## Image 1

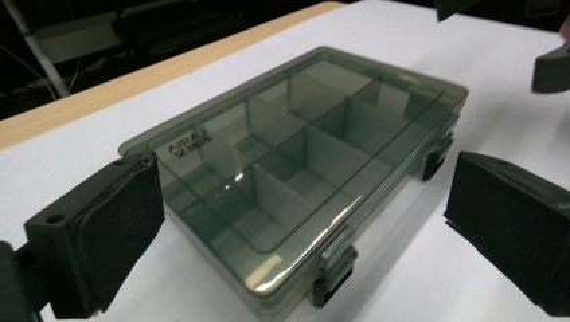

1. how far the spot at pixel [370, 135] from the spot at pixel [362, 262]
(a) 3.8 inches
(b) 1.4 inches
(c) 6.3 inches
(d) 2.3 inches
a
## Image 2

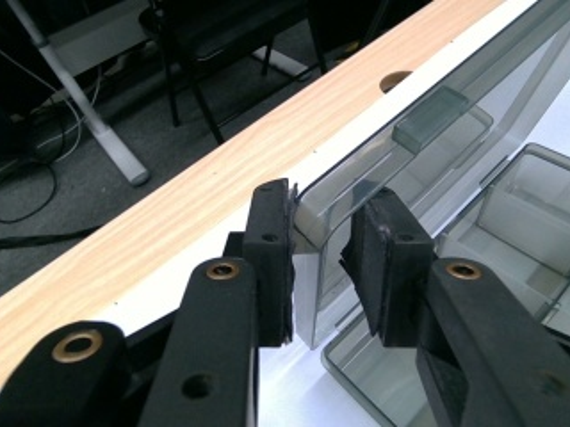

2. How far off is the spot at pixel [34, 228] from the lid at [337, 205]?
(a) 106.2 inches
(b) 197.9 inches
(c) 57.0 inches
c
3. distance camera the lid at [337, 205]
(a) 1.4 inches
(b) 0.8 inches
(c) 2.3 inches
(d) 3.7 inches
d
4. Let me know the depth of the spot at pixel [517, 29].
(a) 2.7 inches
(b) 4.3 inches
b
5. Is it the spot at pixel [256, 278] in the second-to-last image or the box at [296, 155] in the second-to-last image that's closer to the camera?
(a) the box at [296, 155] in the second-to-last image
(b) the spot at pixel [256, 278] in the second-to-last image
b
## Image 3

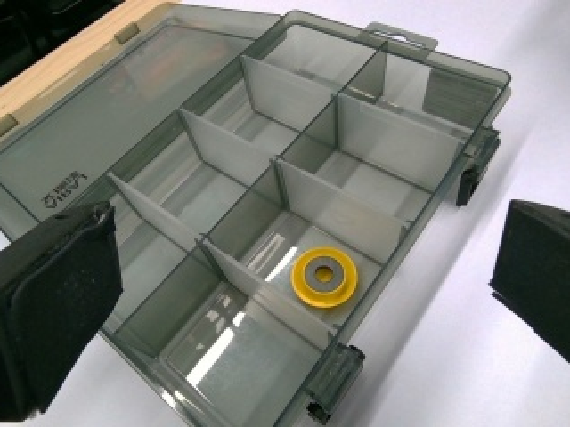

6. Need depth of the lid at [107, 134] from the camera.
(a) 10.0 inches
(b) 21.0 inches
a
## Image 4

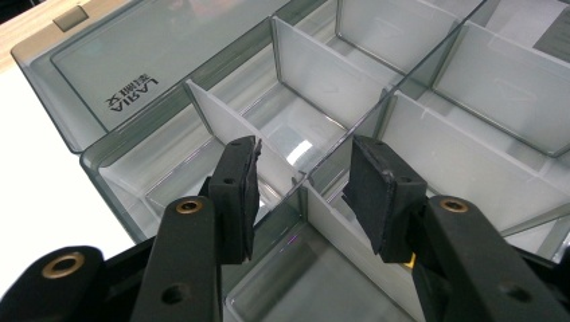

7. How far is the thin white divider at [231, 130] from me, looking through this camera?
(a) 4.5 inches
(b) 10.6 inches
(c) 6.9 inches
a
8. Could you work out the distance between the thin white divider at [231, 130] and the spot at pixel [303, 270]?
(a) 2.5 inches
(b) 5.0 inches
a
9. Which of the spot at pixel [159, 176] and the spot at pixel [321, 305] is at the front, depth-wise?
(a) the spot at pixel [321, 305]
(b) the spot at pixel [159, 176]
a
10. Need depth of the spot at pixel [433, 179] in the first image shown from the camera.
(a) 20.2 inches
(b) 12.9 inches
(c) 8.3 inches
c
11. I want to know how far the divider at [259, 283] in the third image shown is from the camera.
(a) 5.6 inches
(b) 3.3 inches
a
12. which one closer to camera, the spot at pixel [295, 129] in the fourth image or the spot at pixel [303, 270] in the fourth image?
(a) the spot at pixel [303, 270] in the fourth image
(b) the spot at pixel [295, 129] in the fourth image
a
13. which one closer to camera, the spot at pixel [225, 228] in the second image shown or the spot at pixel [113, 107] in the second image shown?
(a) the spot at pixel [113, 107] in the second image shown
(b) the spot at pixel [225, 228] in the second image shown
b
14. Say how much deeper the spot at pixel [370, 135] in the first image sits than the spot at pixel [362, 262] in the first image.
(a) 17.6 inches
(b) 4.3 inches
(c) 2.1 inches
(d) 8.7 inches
c
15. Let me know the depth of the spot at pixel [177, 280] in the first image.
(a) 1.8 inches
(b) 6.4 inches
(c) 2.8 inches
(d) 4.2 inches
b
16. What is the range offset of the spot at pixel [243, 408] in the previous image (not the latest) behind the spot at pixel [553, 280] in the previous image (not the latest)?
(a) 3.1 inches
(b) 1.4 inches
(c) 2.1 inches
a
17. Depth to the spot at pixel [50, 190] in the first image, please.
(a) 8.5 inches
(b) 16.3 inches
a
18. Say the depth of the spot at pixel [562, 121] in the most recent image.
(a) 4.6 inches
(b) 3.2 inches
a
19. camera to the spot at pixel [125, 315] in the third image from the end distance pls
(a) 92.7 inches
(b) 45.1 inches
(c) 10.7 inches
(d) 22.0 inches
c
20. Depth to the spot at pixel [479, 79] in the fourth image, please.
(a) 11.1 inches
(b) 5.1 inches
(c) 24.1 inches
b
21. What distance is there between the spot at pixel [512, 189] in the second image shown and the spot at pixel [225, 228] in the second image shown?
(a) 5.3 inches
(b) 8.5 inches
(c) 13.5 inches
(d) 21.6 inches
b
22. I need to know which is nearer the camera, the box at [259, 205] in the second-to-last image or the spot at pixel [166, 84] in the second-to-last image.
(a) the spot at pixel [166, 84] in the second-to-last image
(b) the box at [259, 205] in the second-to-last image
b
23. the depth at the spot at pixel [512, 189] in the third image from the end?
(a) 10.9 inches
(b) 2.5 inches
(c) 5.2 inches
a
